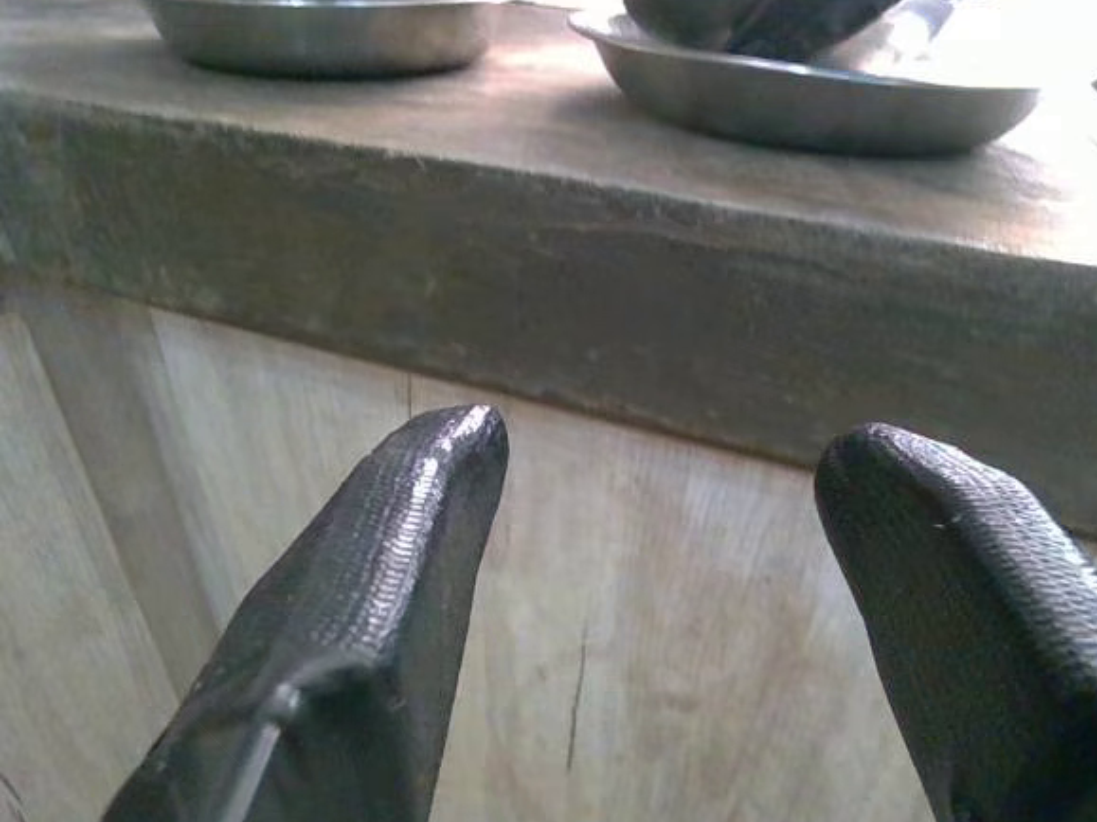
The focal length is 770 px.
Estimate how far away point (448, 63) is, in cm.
33.6
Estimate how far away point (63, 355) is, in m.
0.337
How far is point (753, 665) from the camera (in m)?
0.327
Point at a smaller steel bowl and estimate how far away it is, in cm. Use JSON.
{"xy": [268, 36], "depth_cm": 28.7}
